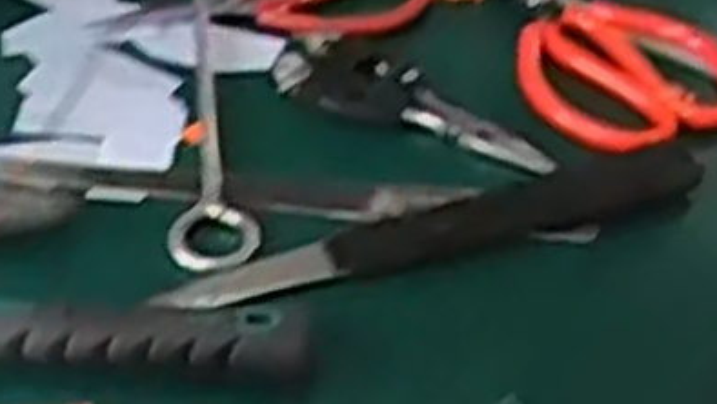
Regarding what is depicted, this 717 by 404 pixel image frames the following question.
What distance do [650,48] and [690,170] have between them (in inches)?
3.01

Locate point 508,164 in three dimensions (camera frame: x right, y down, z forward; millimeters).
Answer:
(61, -15, 579)

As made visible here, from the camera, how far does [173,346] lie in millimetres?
482

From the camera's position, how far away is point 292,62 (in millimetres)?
614

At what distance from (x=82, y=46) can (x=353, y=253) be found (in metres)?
0.177

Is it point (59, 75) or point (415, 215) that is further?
point (59, 75)

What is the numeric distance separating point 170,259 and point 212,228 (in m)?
0.022

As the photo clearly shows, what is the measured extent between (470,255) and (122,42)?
0.195 m

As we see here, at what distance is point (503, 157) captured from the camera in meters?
0.581

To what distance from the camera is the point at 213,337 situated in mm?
483

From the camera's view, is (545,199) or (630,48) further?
(630,48)

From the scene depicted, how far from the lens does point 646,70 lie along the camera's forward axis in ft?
2.027

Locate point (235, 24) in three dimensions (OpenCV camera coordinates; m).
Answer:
(-0.056, -0.082, 0.653)

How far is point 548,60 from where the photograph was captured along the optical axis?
24.83 inches

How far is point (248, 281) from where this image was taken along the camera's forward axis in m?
0.533

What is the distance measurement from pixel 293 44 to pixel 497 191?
0.129 m

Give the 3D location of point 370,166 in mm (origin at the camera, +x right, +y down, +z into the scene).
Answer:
(5, -14, 579)

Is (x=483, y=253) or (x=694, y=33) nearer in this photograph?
(x=483, y=253)

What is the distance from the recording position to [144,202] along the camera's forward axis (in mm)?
560

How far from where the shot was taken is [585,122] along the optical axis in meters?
0.602

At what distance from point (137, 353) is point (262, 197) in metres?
0.100
